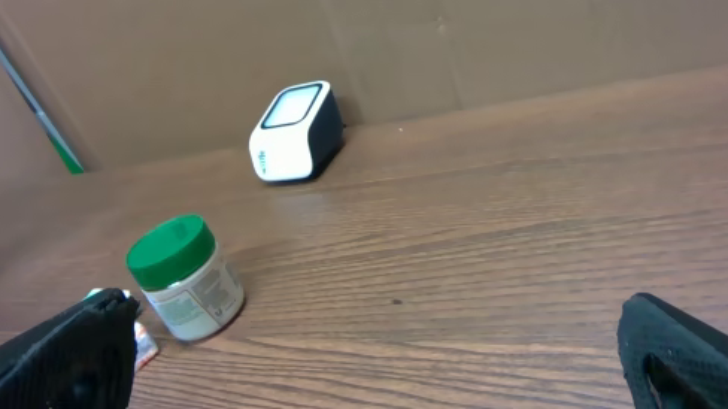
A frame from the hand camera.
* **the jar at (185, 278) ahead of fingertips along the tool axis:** 8.6 in
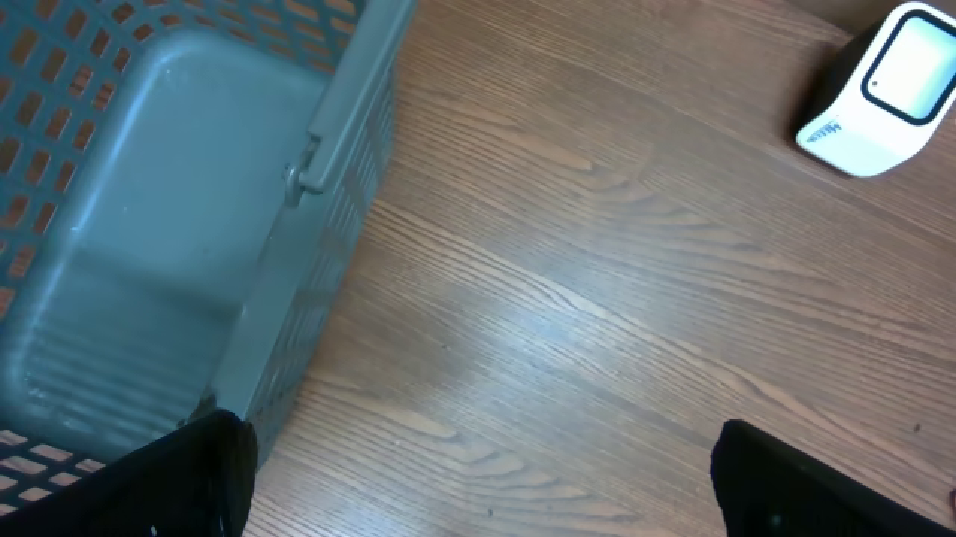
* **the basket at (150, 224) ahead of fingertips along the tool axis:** 12.9 in
